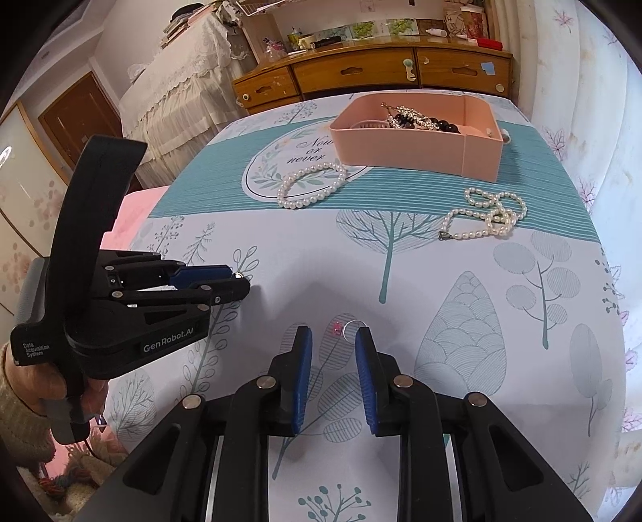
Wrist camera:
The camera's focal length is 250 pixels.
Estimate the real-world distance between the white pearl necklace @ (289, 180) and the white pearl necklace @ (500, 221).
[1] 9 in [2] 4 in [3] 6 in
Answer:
[1]
